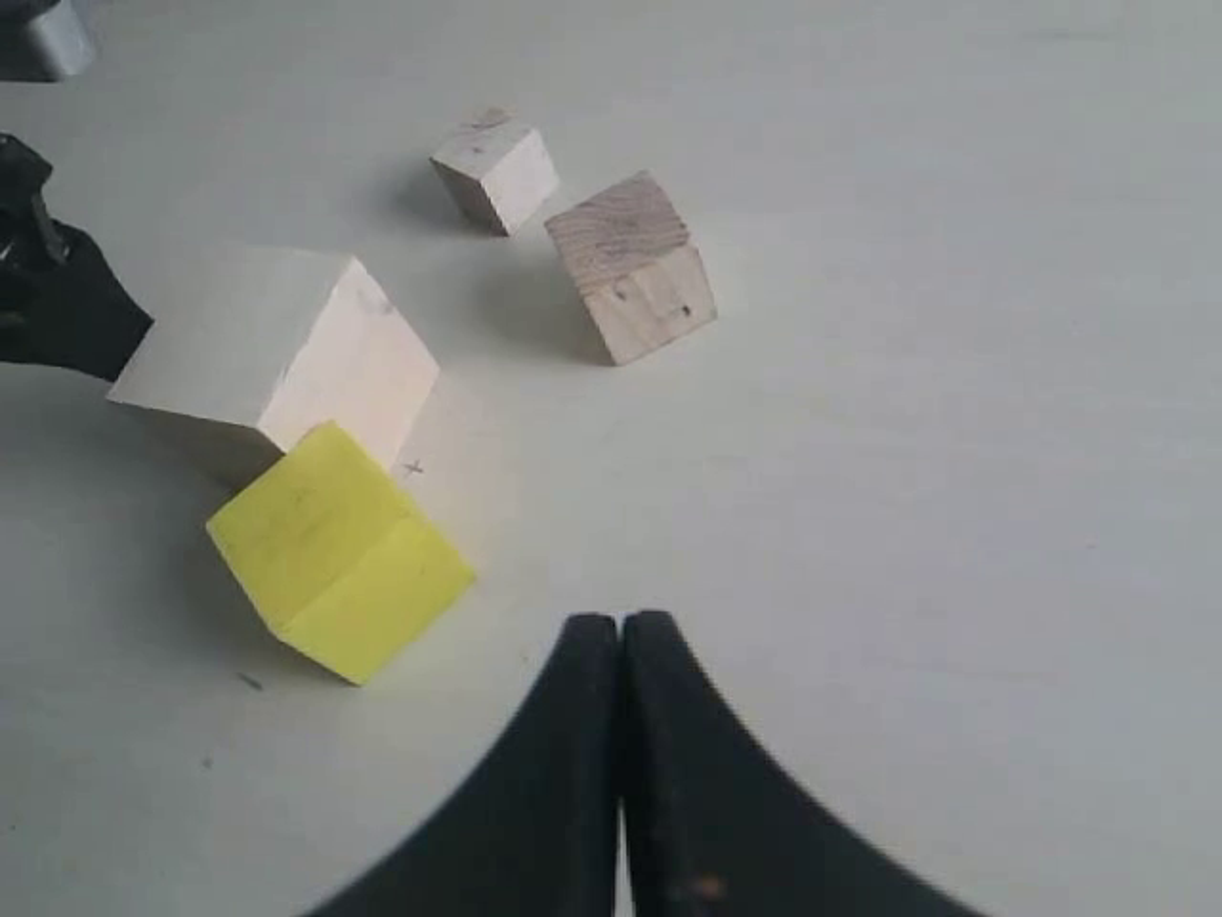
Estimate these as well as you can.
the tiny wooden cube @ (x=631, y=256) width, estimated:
4.7 centimetres
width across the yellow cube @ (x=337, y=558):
8.1 centimetres
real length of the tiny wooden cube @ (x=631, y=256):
6.6 centimetres
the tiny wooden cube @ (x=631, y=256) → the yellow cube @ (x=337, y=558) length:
15.7 centimetres
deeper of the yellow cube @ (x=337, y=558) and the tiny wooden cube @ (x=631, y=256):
the tiny wooden cube
